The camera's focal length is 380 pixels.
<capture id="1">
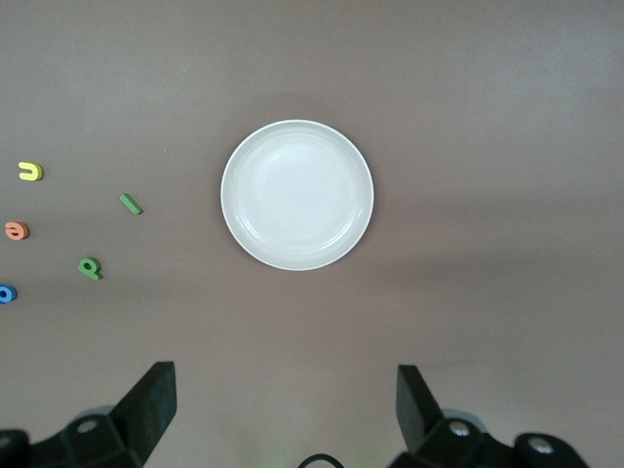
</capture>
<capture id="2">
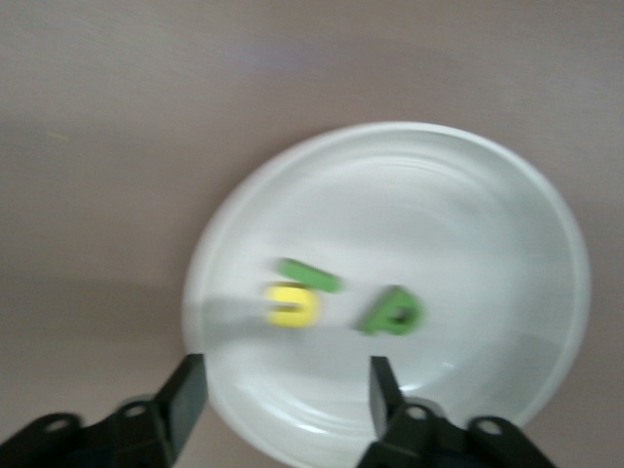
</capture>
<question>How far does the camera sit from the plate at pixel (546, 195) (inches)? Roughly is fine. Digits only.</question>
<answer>7</answer>
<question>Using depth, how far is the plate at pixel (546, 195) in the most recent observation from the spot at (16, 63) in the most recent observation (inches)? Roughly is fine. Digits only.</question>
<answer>10</answer>
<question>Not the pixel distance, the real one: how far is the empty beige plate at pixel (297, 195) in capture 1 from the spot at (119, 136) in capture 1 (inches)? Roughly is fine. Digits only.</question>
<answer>10</answer>
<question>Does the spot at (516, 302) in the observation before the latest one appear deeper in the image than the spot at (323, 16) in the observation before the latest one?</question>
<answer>yep</answer>
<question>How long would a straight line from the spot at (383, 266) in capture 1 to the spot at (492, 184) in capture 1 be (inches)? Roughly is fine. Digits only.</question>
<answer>7</answer>
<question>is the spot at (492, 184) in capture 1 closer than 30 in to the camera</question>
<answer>yep</answer>
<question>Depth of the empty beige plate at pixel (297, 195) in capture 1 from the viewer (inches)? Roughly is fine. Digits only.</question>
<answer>20</answer>
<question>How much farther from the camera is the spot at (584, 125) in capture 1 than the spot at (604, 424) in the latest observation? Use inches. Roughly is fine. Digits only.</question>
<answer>10</answer>
